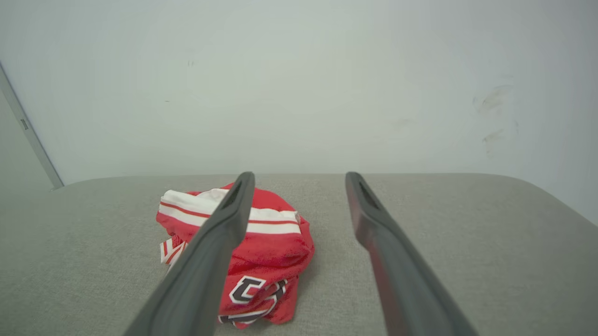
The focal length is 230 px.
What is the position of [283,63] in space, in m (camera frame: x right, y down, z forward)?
(-0.036, -0.255, 0.564)

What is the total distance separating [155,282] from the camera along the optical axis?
25.7cm

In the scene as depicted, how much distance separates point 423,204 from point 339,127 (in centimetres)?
31.2

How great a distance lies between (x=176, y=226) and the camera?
0.24m

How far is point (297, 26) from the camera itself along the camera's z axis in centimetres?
52.7

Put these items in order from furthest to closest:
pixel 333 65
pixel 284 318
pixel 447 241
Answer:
pixel 333 65 > pixel 447 241 > pixel 284 318

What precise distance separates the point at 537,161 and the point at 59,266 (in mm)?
977

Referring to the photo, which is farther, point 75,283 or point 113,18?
point 113,18

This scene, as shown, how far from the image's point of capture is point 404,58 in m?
0.52

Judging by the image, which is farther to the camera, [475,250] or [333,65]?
[333,65]

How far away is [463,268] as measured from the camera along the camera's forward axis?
0.797ft

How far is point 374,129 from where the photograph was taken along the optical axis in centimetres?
59.2

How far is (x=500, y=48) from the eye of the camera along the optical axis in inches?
18.57

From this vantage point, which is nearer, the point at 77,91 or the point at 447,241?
the point at 447,241

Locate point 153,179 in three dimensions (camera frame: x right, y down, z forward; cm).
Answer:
(-35.4, 3.5, 55.1)

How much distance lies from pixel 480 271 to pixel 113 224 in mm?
518

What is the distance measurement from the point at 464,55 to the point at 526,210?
356mm

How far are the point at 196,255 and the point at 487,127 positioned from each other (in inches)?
27.24

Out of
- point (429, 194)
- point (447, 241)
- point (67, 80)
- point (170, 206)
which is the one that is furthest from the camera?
point (67, 80)

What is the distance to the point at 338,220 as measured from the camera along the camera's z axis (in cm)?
32.5

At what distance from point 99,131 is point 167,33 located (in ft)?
1.43

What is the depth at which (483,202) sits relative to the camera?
34.4 centimetres

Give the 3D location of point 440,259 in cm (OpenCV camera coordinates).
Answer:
(16.2, 10.7, 25.5)
